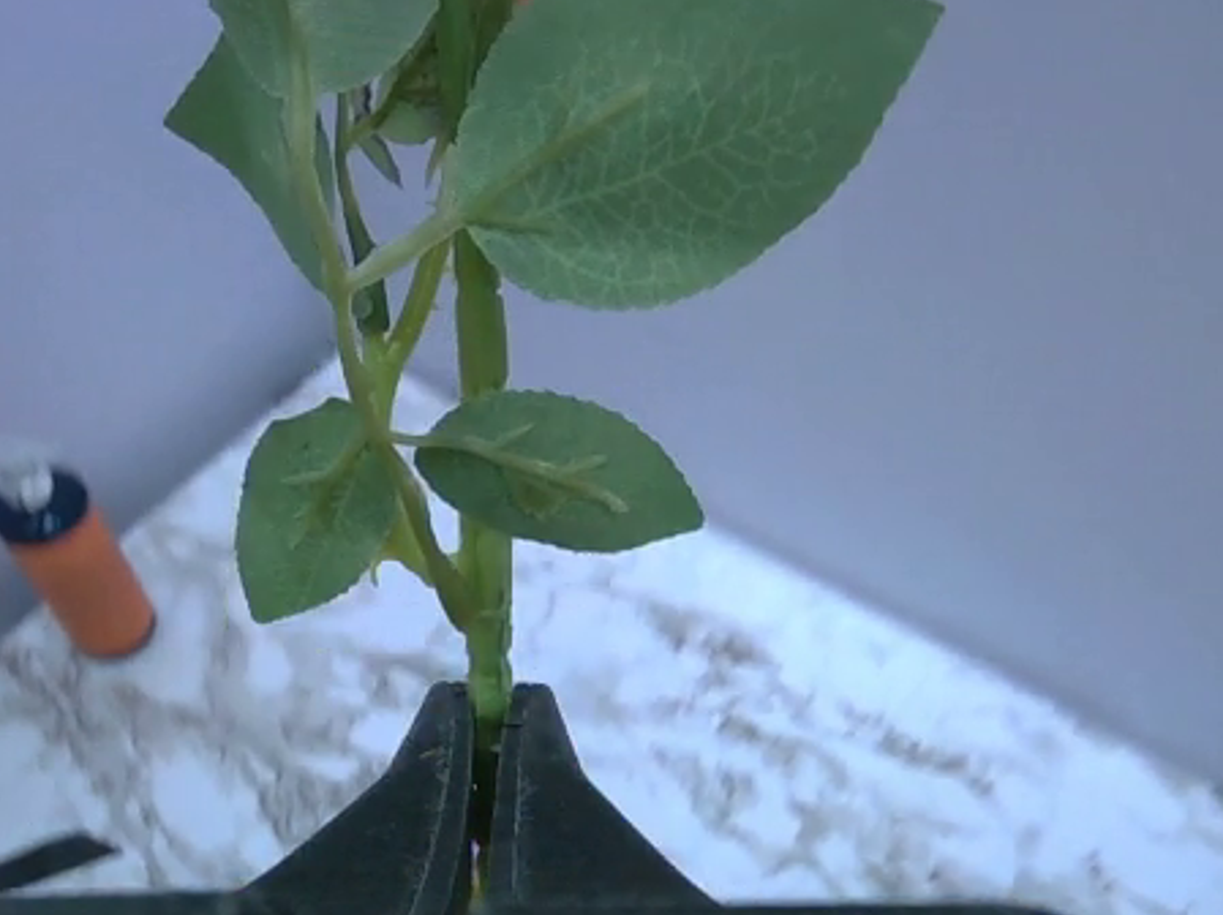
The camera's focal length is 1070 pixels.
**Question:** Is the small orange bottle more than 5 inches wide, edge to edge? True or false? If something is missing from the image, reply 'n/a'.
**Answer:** false

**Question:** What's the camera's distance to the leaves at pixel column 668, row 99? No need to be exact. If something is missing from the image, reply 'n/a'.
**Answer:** about 4 inches

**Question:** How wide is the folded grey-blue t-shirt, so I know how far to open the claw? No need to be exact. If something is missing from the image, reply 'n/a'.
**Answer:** n/a

